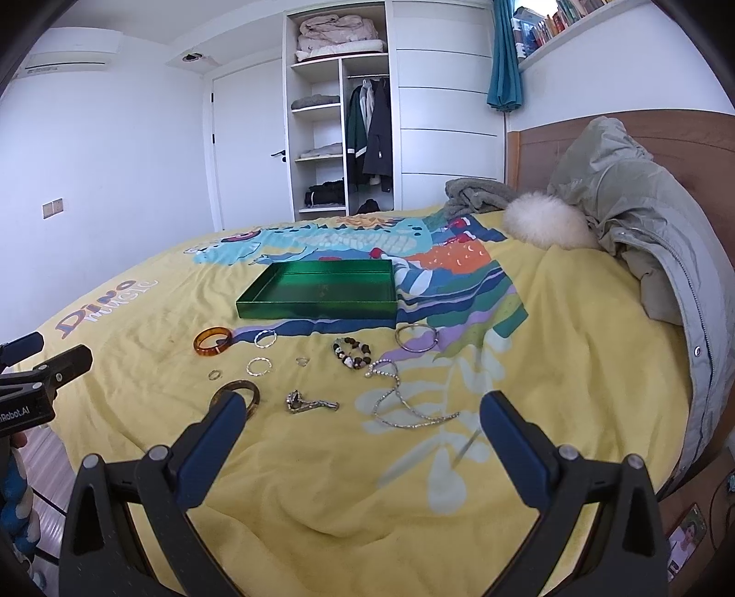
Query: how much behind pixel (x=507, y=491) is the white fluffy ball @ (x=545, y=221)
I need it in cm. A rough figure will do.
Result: I'd say 29 cm.
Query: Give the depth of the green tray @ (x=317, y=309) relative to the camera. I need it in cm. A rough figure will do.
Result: Its depth is about 49 cm.
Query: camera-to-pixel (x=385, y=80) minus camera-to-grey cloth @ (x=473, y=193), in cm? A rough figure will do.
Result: Pixel (x=385, y=80) is farther by 56 cm.
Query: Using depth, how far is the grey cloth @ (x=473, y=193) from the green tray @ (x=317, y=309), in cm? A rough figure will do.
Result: Looks like 77 cm.
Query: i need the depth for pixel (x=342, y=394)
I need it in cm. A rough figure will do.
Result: Roughly 33 cm.
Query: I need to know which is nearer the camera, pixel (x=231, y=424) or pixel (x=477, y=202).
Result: I'd say pixel (x=231, y=424).
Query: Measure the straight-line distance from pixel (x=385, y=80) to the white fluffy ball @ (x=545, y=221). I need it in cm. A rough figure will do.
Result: I get 173 cm.
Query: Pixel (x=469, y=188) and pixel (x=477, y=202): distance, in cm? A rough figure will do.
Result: Estimated: 8 cm.
